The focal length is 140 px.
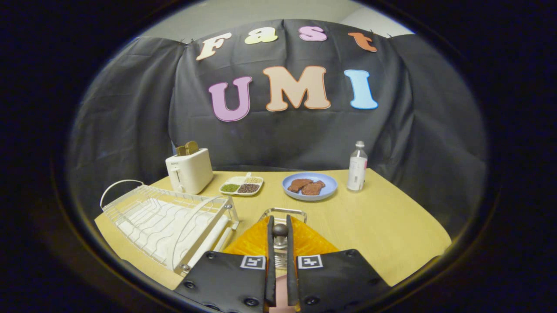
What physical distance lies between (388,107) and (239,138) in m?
0.95

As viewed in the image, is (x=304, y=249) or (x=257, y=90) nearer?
(x=304, y=249)

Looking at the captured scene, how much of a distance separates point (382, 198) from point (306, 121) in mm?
587

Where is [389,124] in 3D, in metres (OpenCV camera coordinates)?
(0.663, -0.266, 0.653)

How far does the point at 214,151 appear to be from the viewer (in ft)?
2.88

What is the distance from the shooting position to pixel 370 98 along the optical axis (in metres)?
0.64

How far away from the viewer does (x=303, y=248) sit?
0.08m

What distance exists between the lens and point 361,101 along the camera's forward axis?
66.4 centimetres

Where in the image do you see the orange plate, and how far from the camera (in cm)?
(256, 243), 8.7 cm

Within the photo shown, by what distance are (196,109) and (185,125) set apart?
0.16 meters

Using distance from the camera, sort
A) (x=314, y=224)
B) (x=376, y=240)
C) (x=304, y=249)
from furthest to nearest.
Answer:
(x=314, y=224)
(x=376, y=240)
(x=304, y=249)

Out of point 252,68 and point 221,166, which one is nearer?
point 252,68

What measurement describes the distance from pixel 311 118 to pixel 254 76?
45.3 cm

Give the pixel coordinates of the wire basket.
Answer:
(285, 213)

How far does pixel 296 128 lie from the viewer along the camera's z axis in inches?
30.62

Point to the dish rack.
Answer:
[166, 221]

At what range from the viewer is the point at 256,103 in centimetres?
75.6

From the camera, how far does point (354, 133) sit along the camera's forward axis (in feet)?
2.36

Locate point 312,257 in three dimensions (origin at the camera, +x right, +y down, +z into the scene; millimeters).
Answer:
(18, 64, 64)

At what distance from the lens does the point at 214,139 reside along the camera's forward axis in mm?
848

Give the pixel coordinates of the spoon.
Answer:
(280, 237)
